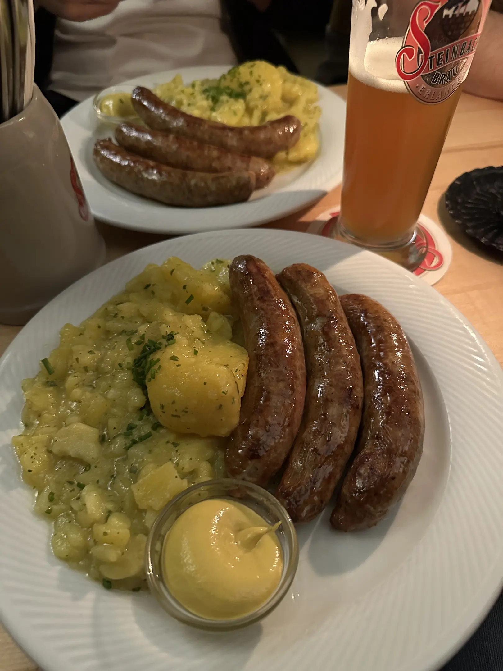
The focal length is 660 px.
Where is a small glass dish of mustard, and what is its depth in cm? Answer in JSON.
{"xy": [222, 555], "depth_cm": 30.0}
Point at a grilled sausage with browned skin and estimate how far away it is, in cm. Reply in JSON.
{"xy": [322, 396], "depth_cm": 35.9}
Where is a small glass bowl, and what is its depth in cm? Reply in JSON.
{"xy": [246, 499], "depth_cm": 32.8}
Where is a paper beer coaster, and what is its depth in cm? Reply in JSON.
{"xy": [425, 235], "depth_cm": 49.0}
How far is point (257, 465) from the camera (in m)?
0.339
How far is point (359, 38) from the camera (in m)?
0.387
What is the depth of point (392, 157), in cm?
41.5
